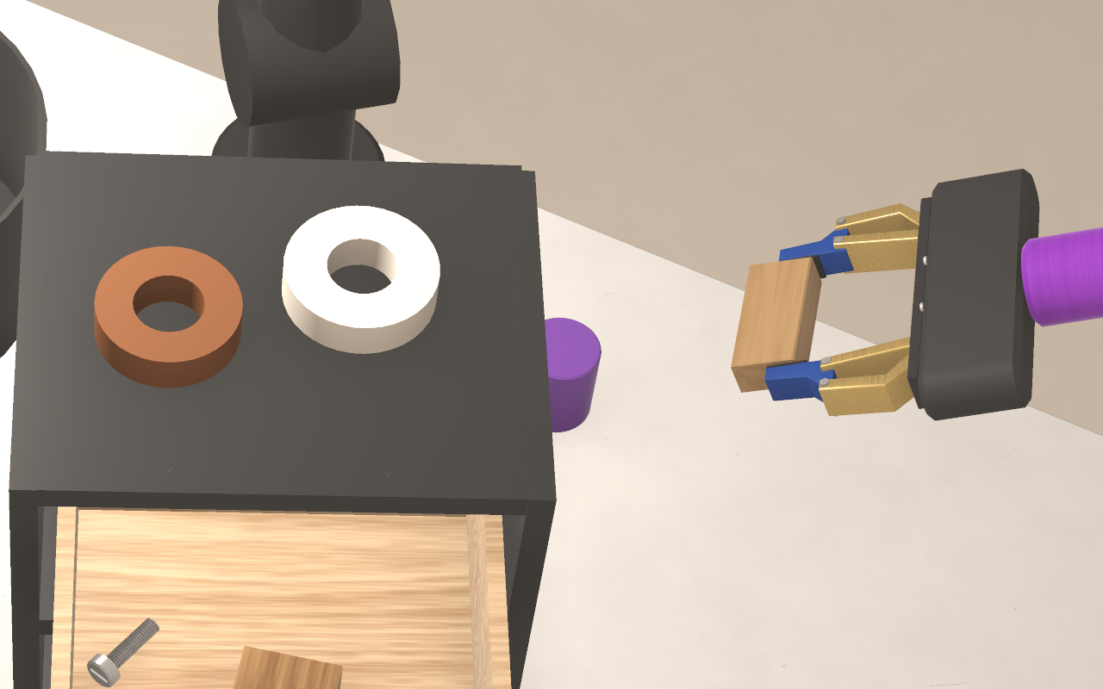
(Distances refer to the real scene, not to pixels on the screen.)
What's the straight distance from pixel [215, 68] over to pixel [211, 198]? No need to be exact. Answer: Roughly 1.3 m.
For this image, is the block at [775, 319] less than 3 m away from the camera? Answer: Yes
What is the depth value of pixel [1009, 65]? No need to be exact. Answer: Close to 3.0 m.
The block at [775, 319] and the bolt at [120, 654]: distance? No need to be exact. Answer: Somewhere around 0.4 m.
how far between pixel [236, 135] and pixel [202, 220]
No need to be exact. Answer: My estimate is 0.3 m.
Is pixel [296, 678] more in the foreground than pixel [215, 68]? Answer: Yes
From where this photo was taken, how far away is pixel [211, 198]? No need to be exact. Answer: Approximately 1.6 m.
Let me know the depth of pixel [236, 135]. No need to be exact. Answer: About 1.9 m from the camera.
